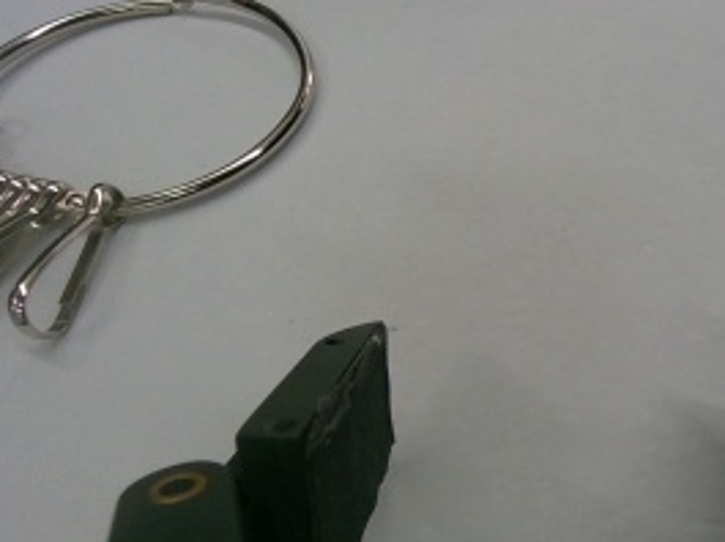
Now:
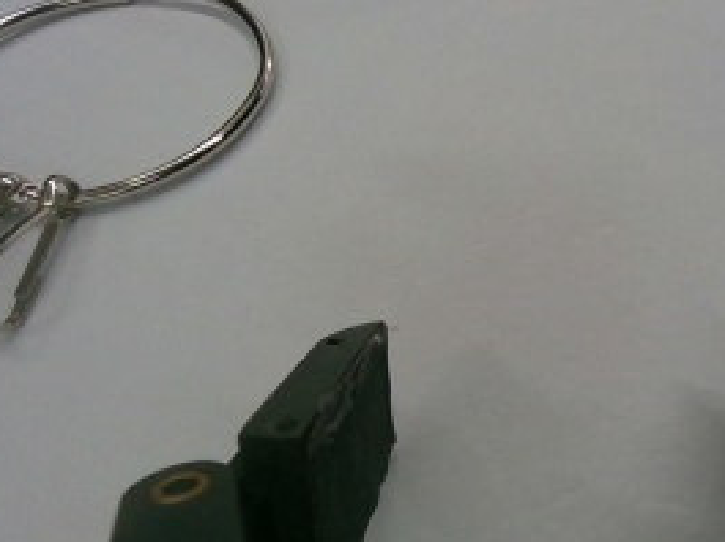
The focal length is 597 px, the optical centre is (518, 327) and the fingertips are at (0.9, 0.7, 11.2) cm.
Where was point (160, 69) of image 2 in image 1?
[200, 80]
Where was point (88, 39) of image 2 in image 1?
[131, 47]
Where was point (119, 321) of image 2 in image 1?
[162, 331]
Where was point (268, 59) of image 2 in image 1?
[309, 72]
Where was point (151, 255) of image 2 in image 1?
[194, 266]
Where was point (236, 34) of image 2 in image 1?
[277, 47]
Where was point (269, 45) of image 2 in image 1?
[310, 58]
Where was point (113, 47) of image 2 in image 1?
[154, 56]
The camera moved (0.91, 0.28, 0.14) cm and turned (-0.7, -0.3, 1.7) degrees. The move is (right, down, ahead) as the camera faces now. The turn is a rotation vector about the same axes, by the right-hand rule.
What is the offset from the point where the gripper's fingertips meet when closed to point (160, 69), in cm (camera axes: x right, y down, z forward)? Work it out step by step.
Match in image 1: (200, 80)
Lens distortion: small
Corrected for the turn = (200, 80) rotated by (0.7, 0.3, -1.7) degrees = (195, 82)
Parallax in x = 195 - 160 = 35 px
Pixels from centre = 195 - 518 = -323 px
Depth = (focal length × move right - pixels from centre × move ahead) / parallax = (597 × 0.91 - (-323) × 0.14) / 35 = (543.27 - (-45.22)) / 35 = 588.49 / 35 = 16.8 cm
Right of the camera = (x - centre x) × depth / focal length = (160 - 518) × 16.8 / 597 = -10.1 cm
Down from the camera = (y - centre y) × depth / focal length = (69 - 327) × 16.8 / 597 = -7.3 cm
From the fingertips = (right, down, depth) - fingertips = (-10.1, -7.3, 16.8) - (0.9, 0.7, 11.2) = (-11.0, -8.0, 5.6) cm
Between the fingers? no
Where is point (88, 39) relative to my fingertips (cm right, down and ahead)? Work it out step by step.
Match in image 1: (131, 47)
Lens distortion: small
Corrected for the turn = (131, 47) rotated by (0.7, 0.3, -1.7) degrees = (125, 51)
Parallax in x = 125 - 88 = 37 px
Pixels from centre = 125 - 518 = -393 px
Depth = (focal length × move right - pixels from centre × move ahead) / parallax = (597 × 0.91 - (-393) × 0.14) / 37 = (543.27 - (-55.02)) / 37 = 598.29 / 37 = 16.2 cm
Right of the camera ≈ -11.8 cm
Down from the camera ≈ -7.9 cm
From the fingertips = (right, down, depth) - fingertips = (-11.8, -7.9, 16.2) - (0.9, 0.7, 11.2) = (-12.7, -8.6, 5.0) cm
Between the fingers? no
